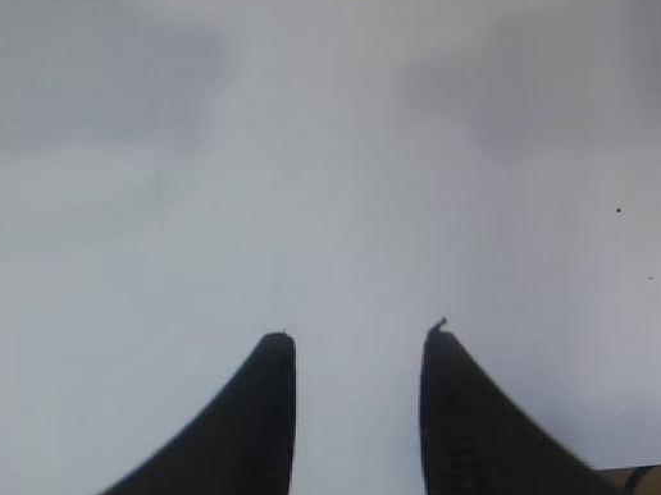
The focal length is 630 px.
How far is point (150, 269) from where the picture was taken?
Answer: 28.1 centimetres
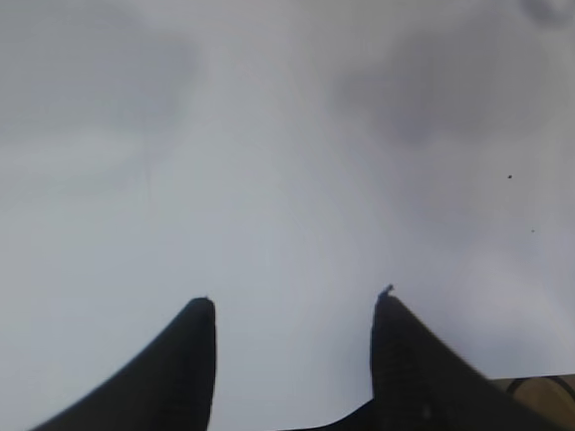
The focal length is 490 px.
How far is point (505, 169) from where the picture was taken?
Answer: 31.0 centimetres
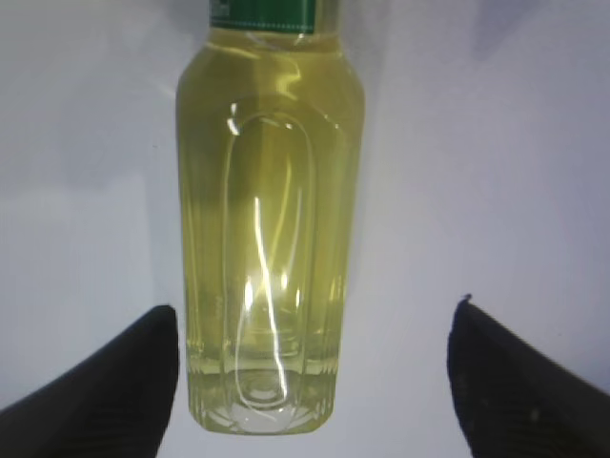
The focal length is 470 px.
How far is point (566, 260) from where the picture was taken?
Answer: 22.5 centimetres
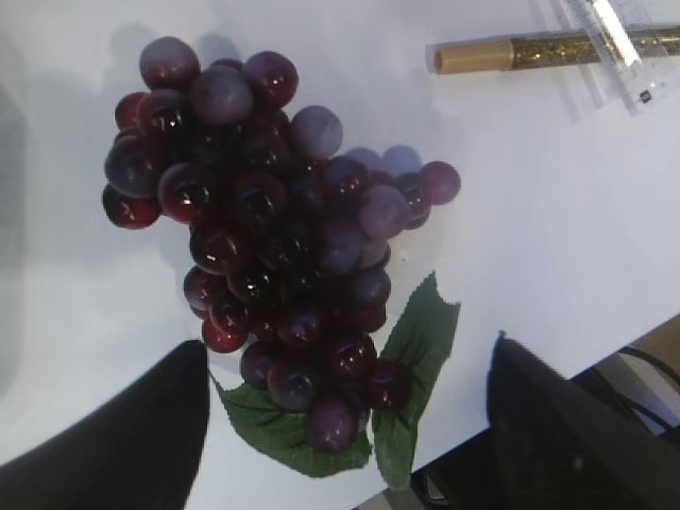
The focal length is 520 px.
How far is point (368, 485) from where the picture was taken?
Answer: 26.5 centimetres
